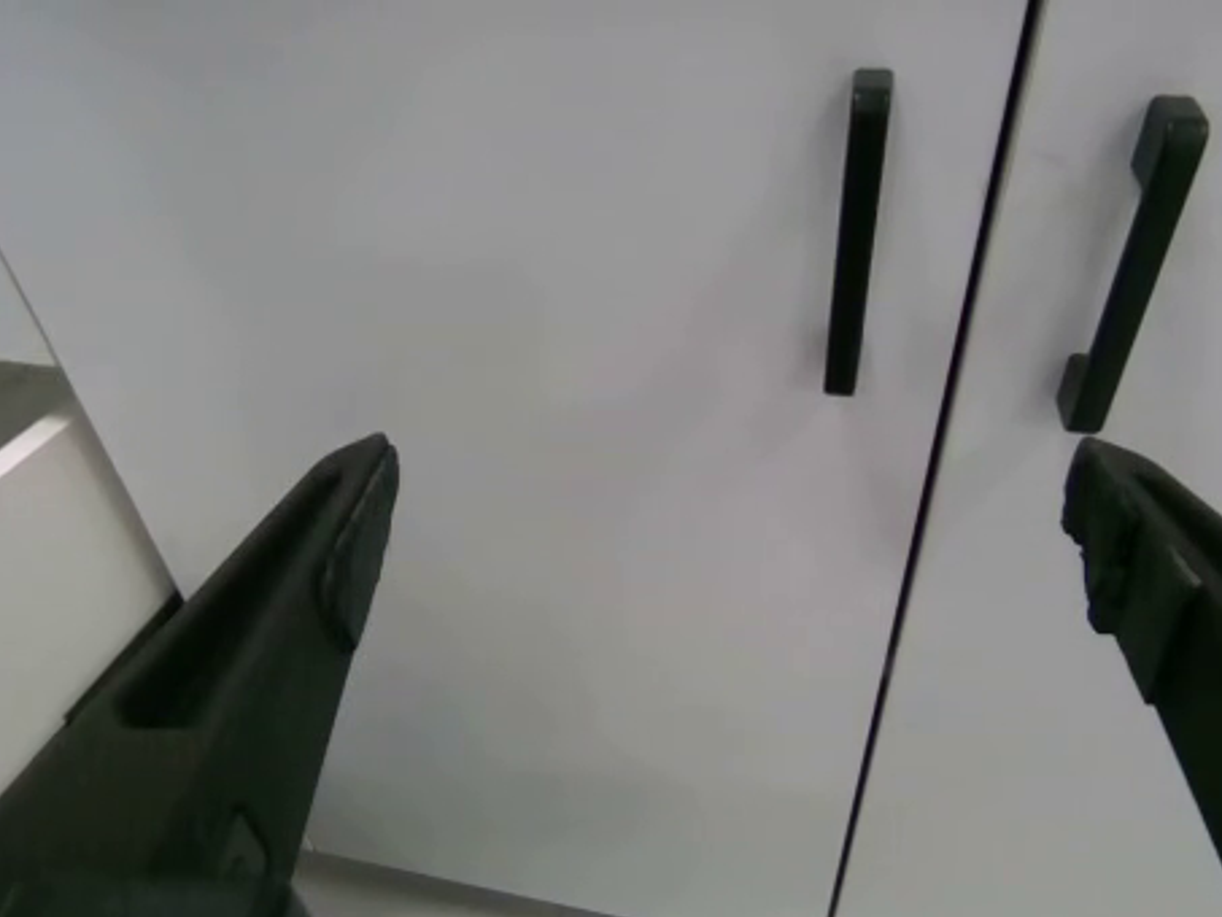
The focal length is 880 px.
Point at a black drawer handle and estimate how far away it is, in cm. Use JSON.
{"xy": [1174, 125], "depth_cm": 23.0}
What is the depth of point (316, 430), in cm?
38.9
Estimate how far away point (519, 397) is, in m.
0.355
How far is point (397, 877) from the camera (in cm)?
66.8
